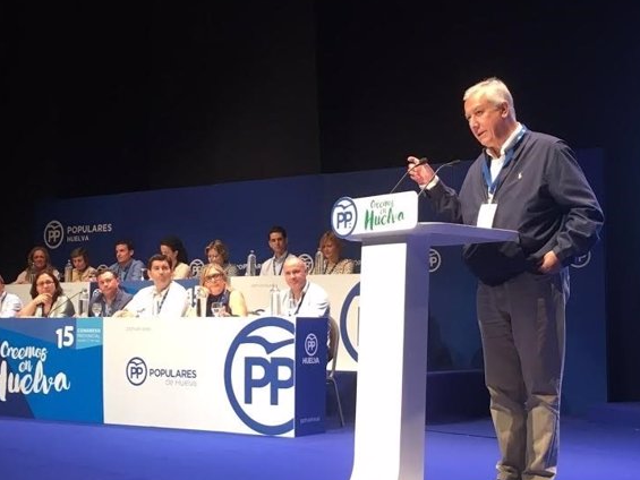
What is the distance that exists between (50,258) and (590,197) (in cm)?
832

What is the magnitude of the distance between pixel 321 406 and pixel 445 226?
3.13m

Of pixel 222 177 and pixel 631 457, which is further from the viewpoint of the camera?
pixel 222 177

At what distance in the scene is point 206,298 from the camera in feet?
21.2

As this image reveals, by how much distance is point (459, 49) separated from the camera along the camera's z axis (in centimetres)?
805

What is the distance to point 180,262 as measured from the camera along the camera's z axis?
8761mm

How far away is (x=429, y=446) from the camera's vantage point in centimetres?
533

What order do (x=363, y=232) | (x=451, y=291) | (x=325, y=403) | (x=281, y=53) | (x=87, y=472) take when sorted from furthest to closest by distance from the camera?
(x=281, y=53) > (x=451, y=291) > (x=325, y=403) > (x=87, y=472) > (x=363, y=232)

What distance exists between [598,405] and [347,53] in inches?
153

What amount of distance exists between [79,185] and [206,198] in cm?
220

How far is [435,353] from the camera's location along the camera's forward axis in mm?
7740

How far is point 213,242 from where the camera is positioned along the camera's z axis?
868 cm

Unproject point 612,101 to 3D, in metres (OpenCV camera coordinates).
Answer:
(2.05, -0.97, 7.11)

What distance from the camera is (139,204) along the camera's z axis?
1024cm

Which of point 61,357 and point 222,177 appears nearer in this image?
point 61,357

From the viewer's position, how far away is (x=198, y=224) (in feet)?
32.2

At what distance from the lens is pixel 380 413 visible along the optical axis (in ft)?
10.3

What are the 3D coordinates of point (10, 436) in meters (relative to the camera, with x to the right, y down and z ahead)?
(-1.80, 1.14, 5.87)

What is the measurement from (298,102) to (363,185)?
1374mm

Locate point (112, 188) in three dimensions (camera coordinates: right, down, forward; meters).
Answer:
(-2.32, -0.58, 11.32)

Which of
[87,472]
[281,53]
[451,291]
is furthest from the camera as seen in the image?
[281,53]

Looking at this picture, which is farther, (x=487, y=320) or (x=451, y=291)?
(x=451, y=291)

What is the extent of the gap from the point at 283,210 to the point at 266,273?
0.73m
